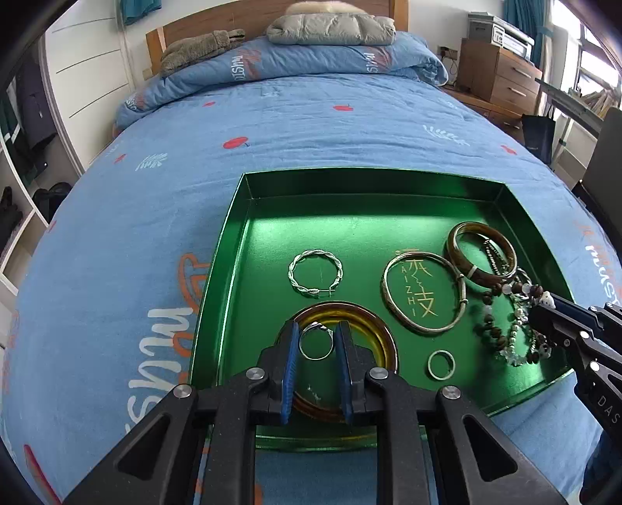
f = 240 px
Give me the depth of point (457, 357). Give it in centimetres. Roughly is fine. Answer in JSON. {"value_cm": 14}
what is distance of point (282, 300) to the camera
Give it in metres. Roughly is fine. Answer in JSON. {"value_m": 0.17}
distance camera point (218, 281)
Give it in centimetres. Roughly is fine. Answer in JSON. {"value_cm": 15}
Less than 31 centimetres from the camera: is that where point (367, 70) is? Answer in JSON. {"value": false}
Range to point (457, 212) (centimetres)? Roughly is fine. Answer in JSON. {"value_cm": 22}
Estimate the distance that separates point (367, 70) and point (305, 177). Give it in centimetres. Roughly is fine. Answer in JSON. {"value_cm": 92}
